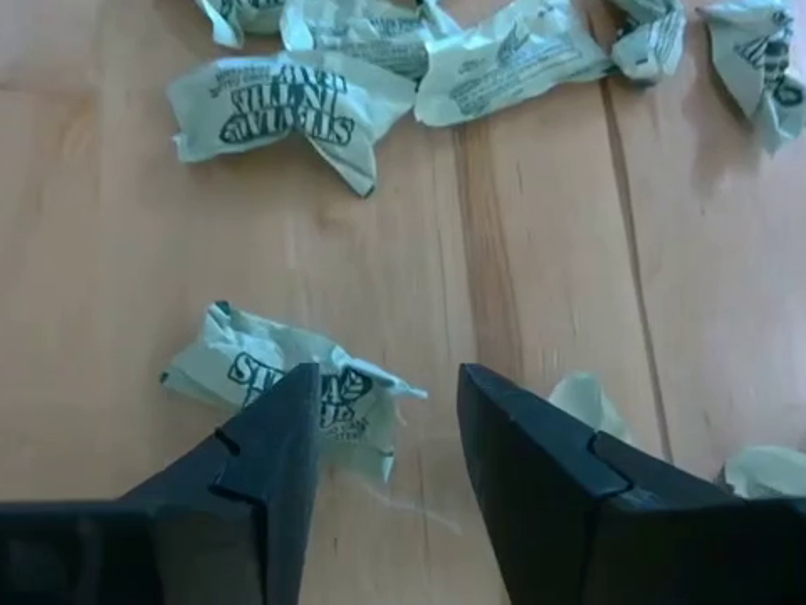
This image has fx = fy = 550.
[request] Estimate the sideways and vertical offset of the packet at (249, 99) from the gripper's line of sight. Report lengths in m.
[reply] The sideways and vertical offset from the gripper's axis to the packet at (249, 99) is 0.033 m left and 0.055 m up.
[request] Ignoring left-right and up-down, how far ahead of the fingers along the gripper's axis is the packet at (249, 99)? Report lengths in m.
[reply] Depth-wise, along the approach, the packet at (249, 99) lies in front of the fingers by 0.035 m.
